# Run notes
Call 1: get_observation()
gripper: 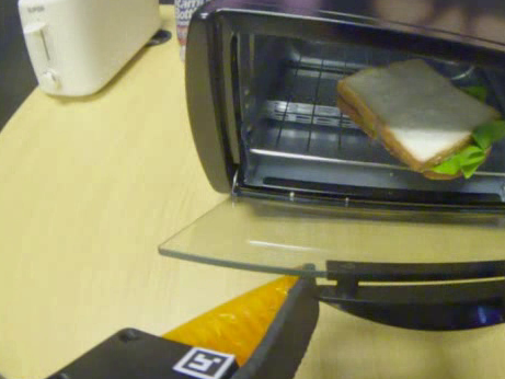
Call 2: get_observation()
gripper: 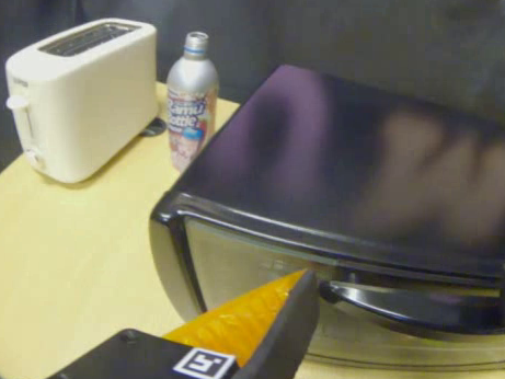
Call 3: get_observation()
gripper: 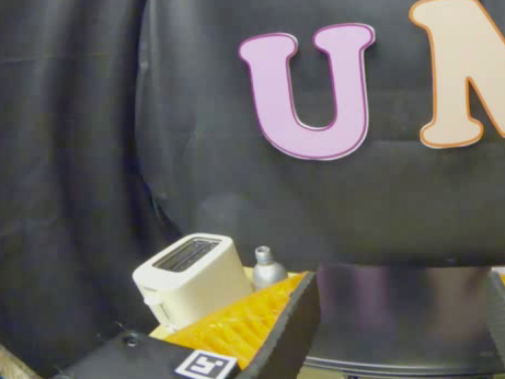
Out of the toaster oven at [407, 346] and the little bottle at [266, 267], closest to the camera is the toaster oven.
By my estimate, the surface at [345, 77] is 0.646m from the camera.
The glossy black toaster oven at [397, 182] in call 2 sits 0.190m from the camera.
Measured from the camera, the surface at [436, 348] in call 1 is 0.220m away.
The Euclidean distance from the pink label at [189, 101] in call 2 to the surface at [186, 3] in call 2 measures 0.345m.
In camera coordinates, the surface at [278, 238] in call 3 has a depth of 0.884m.
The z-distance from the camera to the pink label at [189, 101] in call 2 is 0.393m.
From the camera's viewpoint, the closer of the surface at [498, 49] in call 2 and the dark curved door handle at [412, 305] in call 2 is the dark curved door handle at [412, 305] in call 2.
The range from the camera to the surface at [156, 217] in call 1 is 0.321m.
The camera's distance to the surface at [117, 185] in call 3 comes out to 0.993m.
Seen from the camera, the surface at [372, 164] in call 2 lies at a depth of 0.203m.
